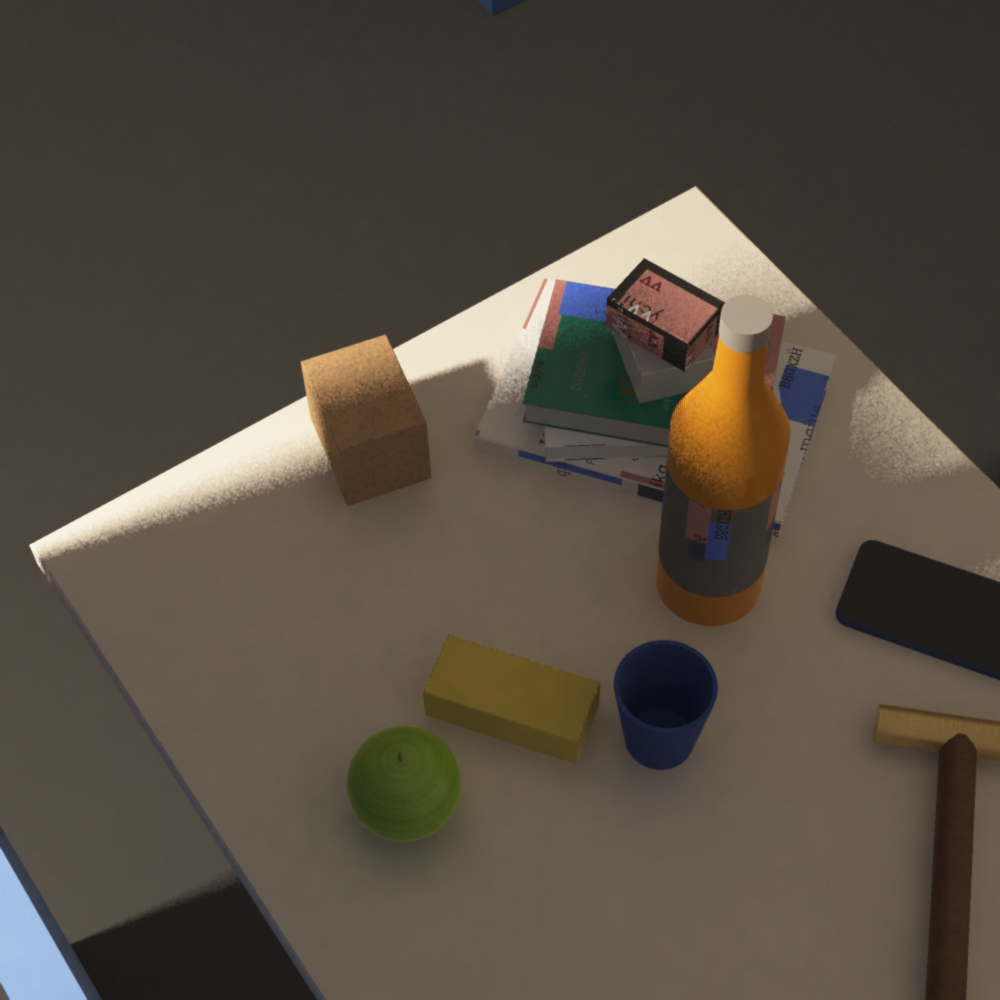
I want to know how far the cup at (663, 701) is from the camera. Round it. approximately 1.3 m
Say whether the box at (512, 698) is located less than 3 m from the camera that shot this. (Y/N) Y
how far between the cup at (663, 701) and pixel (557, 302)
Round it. approximately 0.3 m
